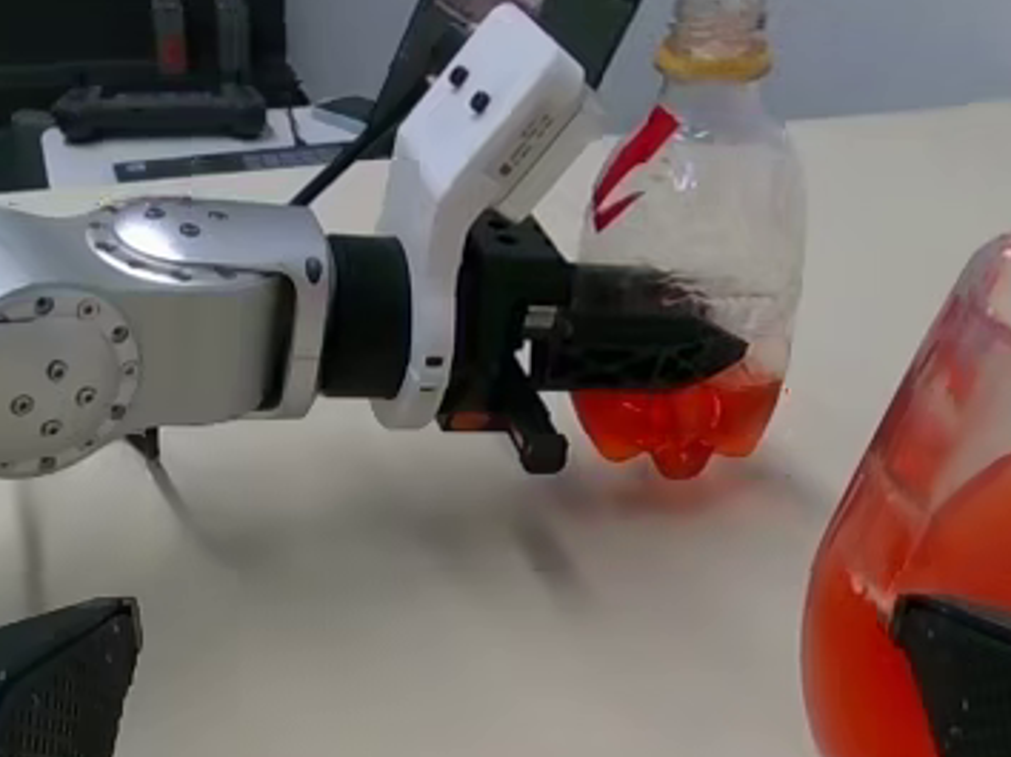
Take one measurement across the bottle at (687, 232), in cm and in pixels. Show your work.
True size ≈ 7.5 cm
Endpoints: (583, 224), (805, 243)
Apparent size = √((805 − 583)² + (243 − 224)²) = 223 px
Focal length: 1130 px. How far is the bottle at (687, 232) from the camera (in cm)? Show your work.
Distance from the camera = focal length × true size ÷ apparent size = 1130 × 7.5 ÷ 223 = 38.0 cm
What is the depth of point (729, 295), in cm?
36.8
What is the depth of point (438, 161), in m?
0.316
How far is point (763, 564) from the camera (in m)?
0.365
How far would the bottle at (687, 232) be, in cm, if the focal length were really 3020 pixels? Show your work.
Distance from the camera = focal length × true size ÷ apparent size = 3020 × 7.5 ÷ 223 = 101.6 cm
